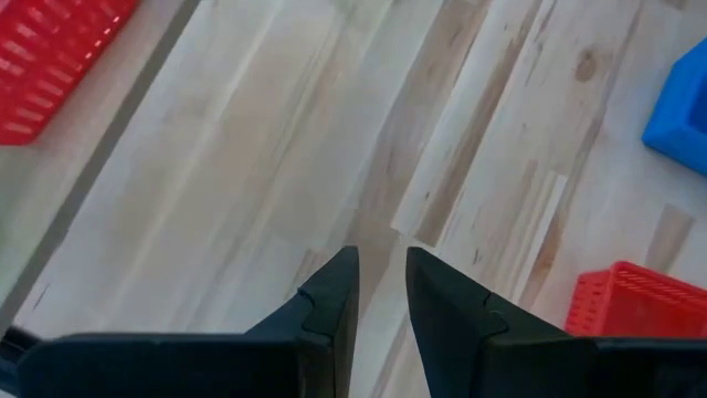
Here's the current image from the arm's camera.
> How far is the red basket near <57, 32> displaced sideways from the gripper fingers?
13 centimetres left.
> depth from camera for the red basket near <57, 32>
14 centimetres.
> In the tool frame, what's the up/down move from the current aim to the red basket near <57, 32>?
7 centimetres up.
